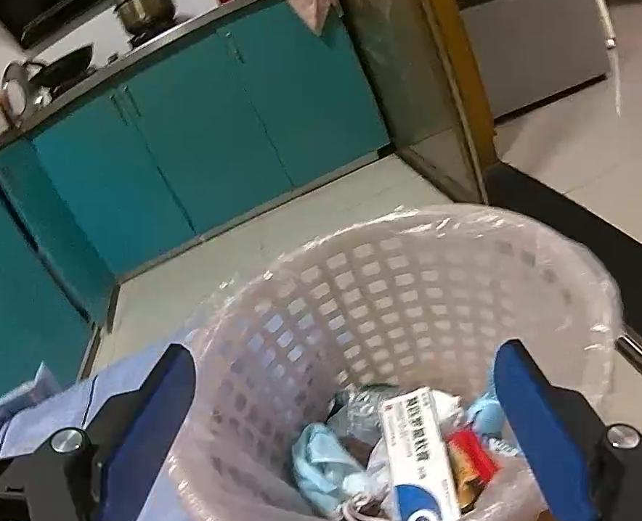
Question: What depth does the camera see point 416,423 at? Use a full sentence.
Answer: Point 416,423 lies at roughly 0.31 m from the camera.

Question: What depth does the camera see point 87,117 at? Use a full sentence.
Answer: Point 87,117 lies at roughly 1.44 m from the camera.

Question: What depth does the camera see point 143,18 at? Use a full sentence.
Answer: Point 143,18 lies at roughly 1.47 m from the camera.

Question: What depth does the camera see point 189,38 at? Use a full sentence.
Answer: Point 189,38 lies at roughly 1.39 m from the camera.

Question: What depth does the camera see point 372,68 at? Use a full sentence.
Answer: Point 372,68 lies at roughly 1.50 m from the camera.

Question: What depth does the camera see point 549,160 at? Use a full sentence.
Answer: Point 549,160 lies at roughly 1.25 m from the camera.

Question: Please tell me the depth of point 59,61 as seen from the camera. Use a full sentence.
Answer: The picture puts point 59,61 at a depth of 1.45 m.

